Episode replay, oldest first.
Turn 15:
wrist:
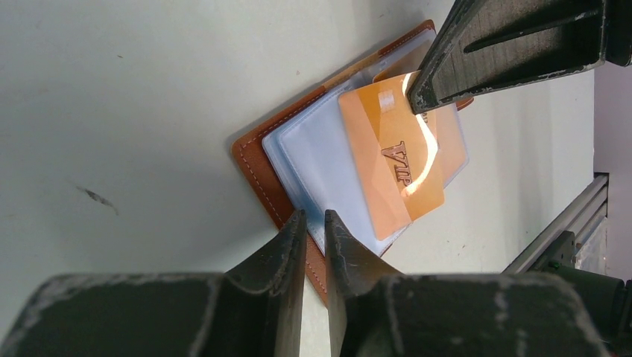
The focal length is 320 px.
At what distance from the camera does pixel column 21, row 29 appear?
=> 92 mm
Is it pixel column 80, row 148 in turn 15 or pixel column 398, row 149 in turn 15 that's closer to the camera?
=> pixel column 80, row 148 in turn 15
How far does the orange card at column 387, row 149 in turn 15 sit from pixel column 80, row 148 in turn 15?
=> 136 mm
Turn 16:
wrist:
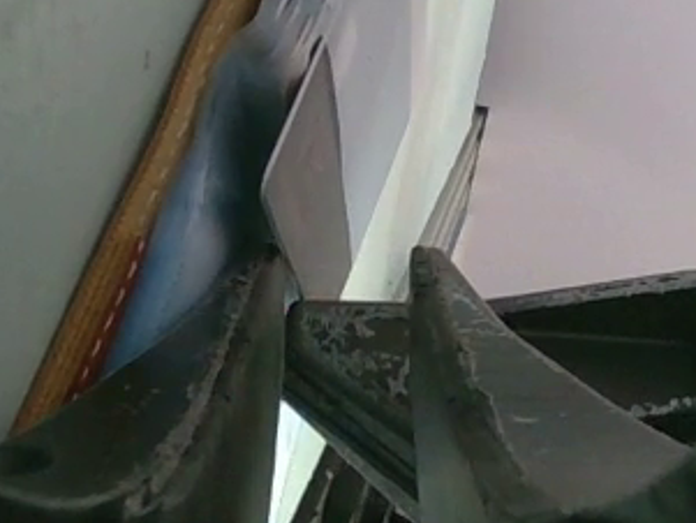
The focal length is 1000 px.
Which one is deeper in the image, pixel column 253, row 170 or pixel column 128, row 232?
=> pixel column 253, row 170
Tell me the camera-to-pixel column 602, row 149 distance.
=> 678 mm
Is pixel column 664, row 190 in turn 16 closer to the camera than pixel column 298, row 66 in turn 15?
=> no
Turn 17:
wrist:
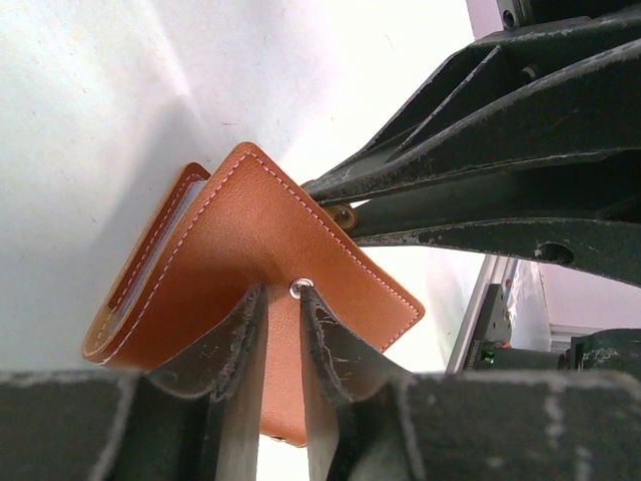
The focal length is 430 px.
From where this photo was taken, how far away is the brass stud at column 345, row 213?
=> 159 mm
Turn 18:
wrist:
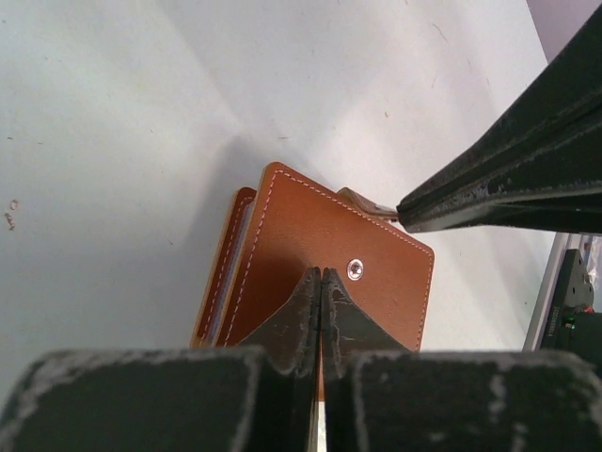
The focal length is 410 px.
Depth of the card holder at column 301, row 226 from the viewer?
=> 148 mm
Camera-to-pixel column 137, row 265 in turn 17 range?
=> 134 mm
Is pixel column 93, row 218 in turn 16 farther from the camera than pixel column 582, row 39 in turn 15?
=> no
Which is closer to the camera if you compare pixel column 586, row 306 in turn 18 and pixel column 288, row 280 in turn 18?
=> pixel column 288, row 280 in turn 18
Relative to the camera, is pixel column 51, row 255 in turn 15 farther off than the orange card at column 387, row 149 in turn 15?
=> no
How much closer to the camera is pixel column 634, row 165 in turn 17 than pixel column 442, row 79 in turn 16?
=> 292 mm
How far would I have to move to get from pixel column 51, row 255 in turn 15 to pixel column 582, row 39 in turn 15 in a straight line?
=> 222 mm
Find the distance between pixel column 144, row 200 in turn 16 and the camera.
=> 112 mm
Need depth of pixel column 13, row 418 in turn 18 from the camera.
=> 32 mm
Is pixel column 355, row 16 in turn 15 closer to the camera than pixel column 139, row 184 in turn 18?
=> no
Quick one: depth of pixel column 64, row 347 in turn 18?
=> 118 mm
